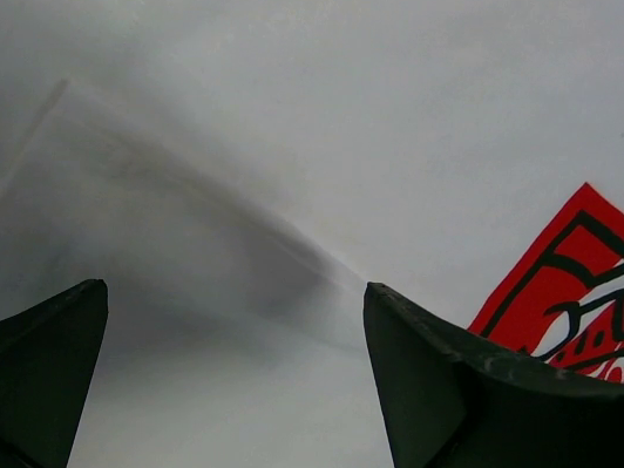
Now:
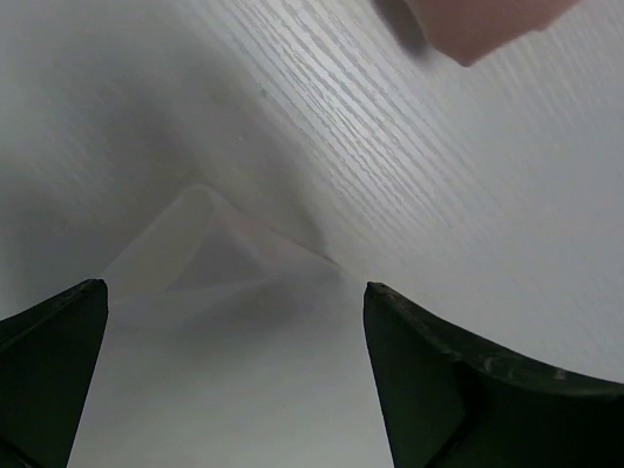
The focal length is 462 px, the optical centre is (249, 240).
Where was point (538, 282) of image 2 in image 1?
out of view
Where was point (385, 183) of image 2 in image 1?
out of view
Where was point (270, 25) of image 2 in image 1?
out of view
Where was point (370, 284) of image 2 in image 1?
on the gripper
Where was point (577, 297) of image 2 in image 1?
out of view
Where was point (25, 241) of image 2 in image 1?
out of view
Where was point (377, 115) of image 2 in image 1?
out of view
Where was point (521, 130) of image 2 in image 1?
out of view
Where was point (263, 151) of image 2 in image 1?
out of view
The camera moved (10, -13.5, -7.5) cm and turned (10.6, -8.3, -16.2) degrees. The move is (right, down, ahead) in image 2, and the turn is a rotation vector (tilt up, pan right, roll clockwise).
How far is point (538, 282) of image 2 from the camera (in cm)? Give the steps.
Same point in image 1: out of view, so can't triangulate
Depth: about 19.0 cm
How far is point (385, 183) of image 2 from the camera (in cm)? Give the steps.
Same point in image 1: out of view, so can't triangulate
Depth: about 17.4 cm
